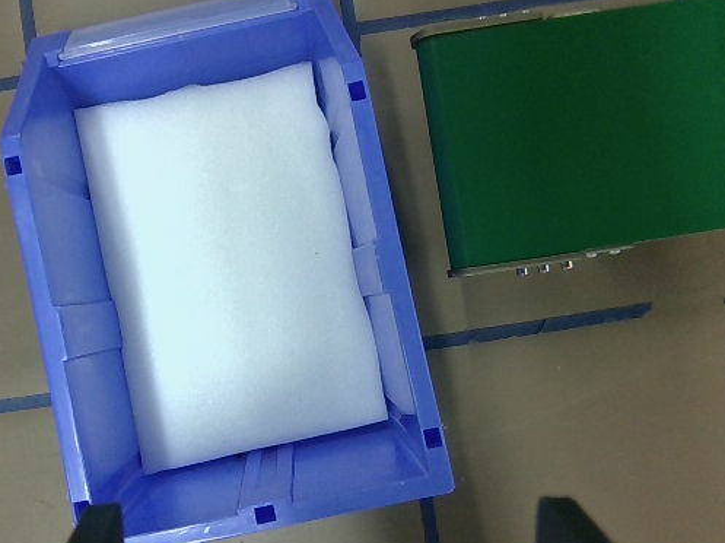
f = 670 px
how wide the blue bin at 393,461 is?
About 7.9 in
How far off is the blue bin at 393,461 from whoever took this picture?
About 15.3 in
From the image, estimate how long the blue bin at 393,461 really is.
About 13.0 in
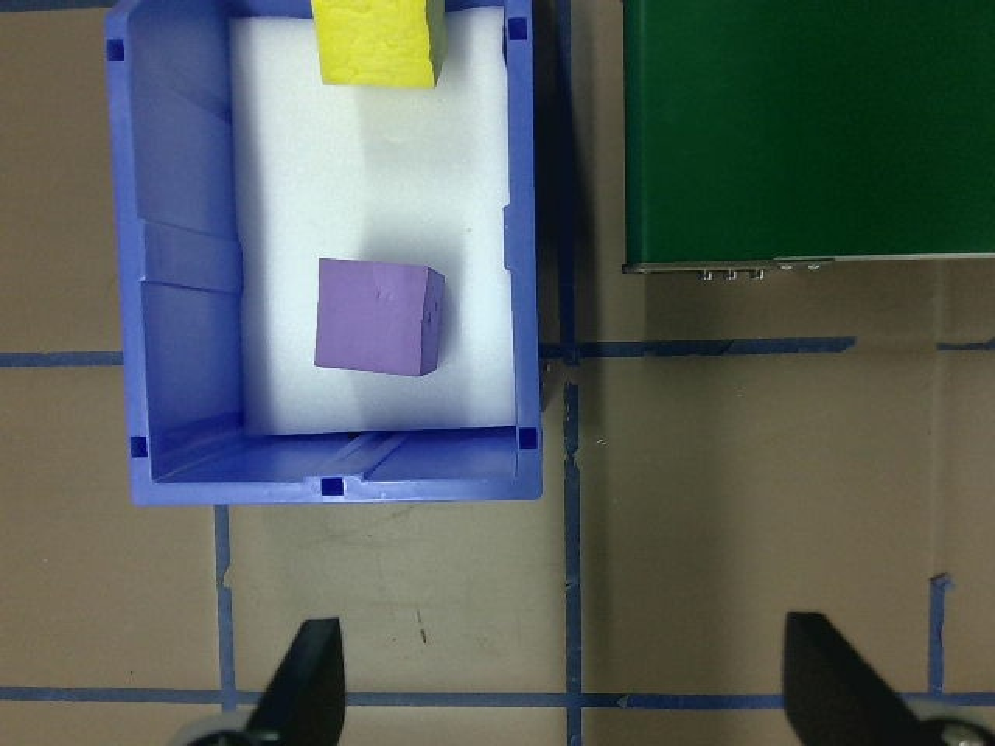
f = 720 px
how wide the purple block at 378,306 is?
About 2.7 in
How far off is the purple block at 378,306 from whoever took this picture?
About 15.5 in
